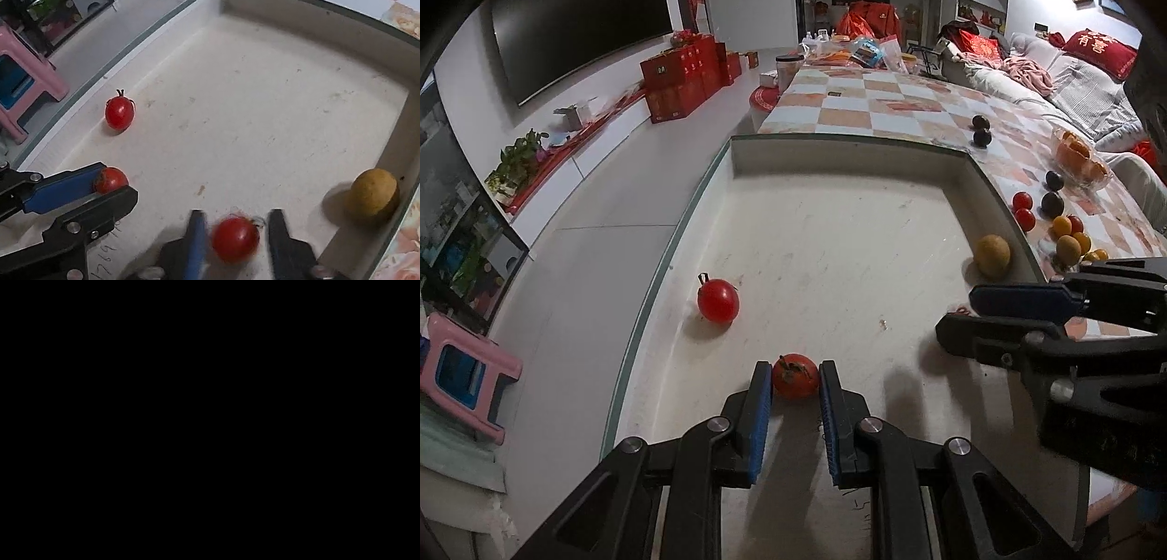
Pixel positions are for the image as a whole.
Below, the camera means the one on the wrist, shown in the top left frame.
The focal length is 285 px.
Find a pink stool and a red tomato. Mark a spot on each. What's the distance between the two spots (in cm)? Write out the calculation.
Pink stool: pixel (15, 73), depth ≈ 105.1 cm
Red tomato: pixel (236, 239), depth ≈ 12.4 cm
Difference across the image ≈ 114.6 cm
Depth difference = 105.1 - 12.4 = 92.7 cm
Straight-line distance = √(difference across the image² + depth difference²) = √(114.6² + 92.7²) = 147.4 cm
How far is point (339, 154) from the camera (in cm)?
15.6
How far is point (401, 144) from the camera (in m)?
0.15
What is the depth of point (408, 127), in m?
0.16
